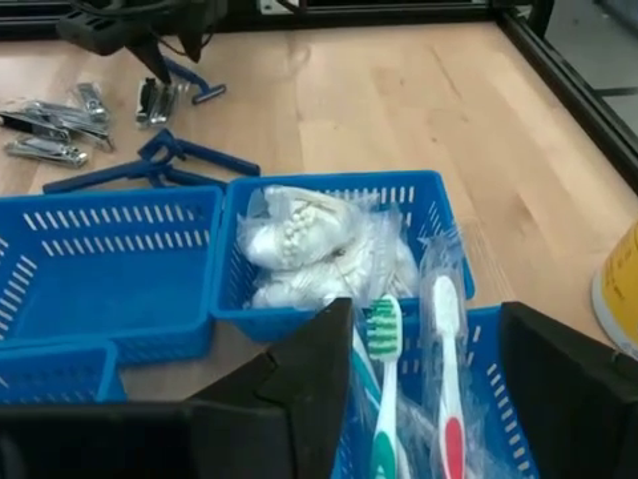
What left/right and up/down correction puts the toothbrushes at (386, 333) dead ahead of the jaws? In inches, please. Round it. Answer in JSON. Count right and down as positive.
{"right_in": 0, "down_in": 2}
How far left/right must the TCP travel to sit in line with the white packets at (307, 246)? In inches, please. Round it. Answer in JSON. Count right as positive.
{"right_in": -2}
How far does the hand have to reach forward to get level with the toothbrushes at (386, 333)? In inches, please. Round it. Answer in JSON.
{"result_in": 3}
